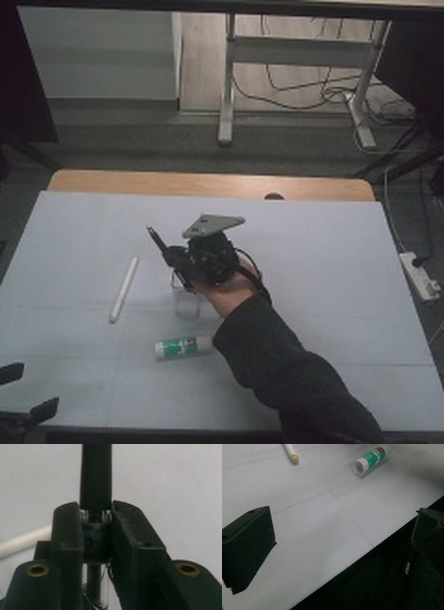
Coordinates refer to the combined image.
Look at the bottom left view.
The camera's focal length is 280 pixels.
How far away does the pen at pixel (95,452) sit from the point where this was shot? Answer: 9.2 centimetres
Tell me how far into the scene the spot at pixel (173,545) sits, measured from the camera. Answer: 25.5 centimetres
Report the depth value at the spot at pixel (217,536). Answer: 26.4 centimetres
The spot at pixel (152,567) is how far from the camera? Answer: 7.5 centimetres
What distance separates the spot at pixel (159,567) from the camera? Answer: 7.6 centimetres
Along the viewing direction, how far away is the spot at pixel (133,584)? Answer: 7.6 centimetres
